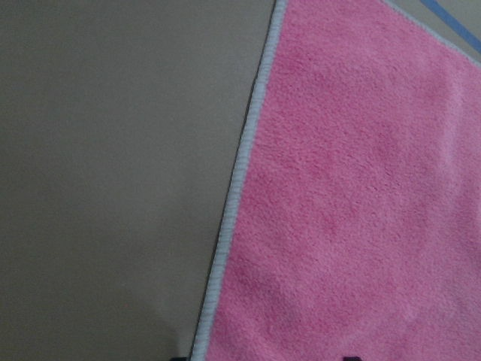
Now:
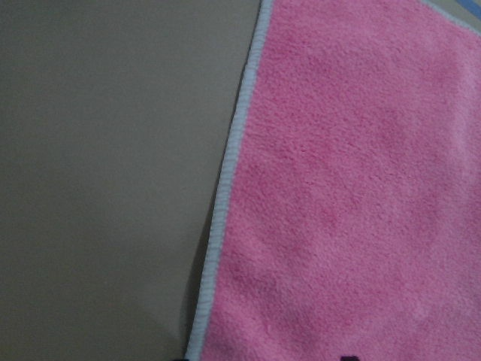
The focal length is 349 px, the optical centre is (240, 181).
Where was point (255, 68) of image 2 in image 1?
[265, 82]
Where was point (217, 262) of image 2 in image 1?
[224, 266]
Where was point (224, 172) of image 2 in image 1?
[234, 181]
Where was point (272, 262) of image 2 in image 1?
[277, 266]
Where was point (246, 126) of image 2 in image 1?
[255, 137]
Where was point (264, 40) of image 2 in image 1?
[273, 55]
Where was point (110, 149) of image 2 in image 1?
[129, 156]
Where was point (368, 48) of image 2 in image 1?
[368, 66]
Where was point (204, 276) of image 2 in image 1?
[214, 279]
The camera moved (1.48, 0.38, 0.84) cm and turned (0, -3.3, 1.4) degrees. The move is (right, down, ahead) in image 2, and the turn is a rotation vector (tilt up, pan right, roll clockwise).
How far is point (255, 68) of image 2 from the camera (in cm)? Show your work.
Same point in image 1: (265, 82)
Lens distortion: small
With the camera's turn undone = (265, 82) rotated by (0, 3.3, -1.4) degrees = (283, 81)
Disparity in x = 283 - 255 = 28 px
Pixels from centre = 283 - 240 = 43 px
Depth = (focal length · move right - pixels from centre · move ahead) / disparity = (349 · 1.48 - 43 · 0.84) / 28 = (516.52 - 36.12) / 28 = 480.4 / 28 = 17.2 cm
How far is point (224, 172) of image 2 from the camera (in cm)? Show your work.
Same point in image 1: (234, 181)
Lens distortion: small
With the camera's turn undone = (234, 181) rotated by (0, 3.3, -1.4) degrees = (254, 181)
Disparity in x = 254 - 224 = 30 px
Pixels from centre = 254 - 240 = 14 px
Depth = (focal length · move right - pixels from centre · move ahead) / disparity = (349 · 1.48 - 14 · 0.84) / 30 = (516.52 - 11.76) / 30 = 504.76 / 30 = 16.8 cm
